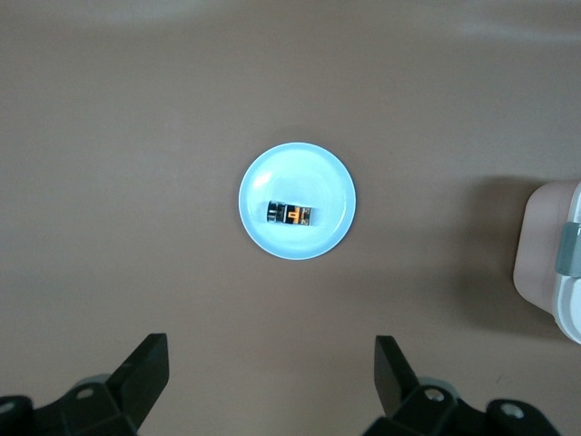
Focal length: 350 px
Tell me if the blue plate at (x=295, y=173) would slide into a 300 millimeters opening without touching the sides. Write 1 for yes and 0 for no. 1
